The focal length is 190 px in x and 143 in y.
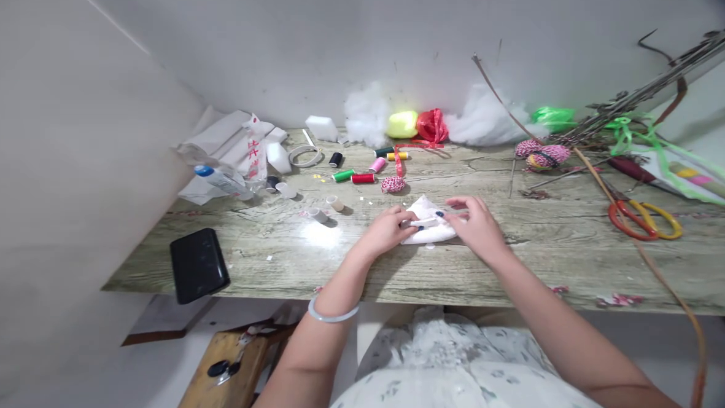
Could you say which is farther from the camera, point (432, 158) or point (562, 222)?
point (432, 158)

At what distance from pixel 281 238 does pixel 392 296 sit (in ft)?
0.840

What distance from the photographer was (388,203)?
0.418 metres

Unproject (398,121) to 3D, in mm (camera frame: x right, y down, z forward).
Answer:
(95, -285, 489)

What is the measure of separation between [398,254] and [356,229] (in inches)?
4.10

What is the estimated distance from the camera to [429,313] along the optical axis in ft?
1.436

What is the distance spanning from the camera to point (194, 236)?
425mm

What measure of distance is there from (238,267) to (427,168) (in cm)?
47.8

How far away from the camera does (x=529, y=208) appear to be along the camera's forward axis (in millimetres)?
358

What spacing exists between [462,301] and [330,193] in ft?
1.218

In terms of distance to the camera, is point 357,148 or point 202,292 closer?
point 202,292

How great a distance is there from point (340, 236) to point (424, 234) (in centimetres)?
16.4

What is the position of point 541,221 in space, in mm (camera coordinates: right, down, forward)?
(351, 46, 339)

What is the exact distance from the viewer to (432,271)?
32.3 cm

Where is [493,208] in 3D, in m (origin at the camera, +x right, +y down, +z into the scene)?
(0.274, 0.012, 0.373)

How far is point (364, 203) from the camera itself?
0.427m

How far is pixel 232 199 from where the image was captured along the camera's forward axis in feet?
1.608

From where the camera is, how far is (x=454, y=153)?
18.77 inches

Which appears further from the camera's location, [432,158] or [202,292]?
[432,158]

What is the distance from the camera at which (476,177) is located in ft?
1.388

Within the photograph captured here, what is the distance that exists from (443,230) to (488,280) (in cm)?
12.7
